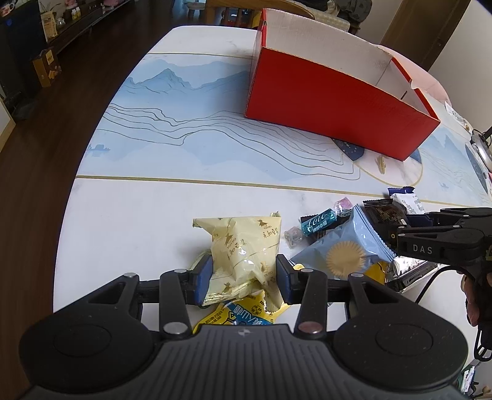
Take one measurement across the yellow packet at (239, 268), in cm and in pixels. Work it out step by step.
Actual size ≈ 5.3 cm
Edge pixels: (236, 217), (242, 297)
Size in the image = √((242 - 236)² + (297 - 217)²) = 80 px
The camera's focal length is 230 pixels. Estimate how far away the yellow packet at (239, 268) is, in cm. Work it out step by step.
Distance from the camera = focal length · actual size / size in the image = 230 · 5.3 / 80 = 15.2 cm
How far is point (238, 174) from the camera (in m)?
0.25
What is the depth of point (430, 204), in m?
0.30
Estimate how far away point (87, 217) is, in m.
0.20
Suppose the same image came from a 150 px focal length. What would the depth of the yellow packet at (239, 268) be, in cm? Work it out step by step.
Distance from the camera = focal length · actual size / size in the image = 150 · 5.3 / 80 = 9.9 cm
